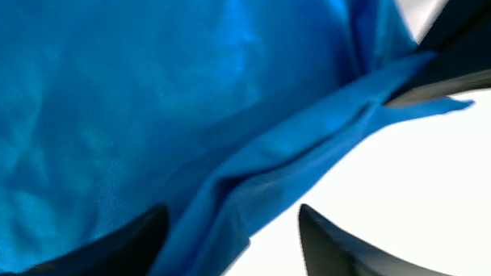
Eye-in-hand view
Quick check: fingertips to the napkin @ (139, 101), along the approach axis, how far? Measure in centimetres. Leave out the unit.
3.2
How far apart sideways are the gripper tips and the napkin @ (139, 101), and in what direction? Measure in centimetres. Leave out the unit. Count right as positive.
-4.1
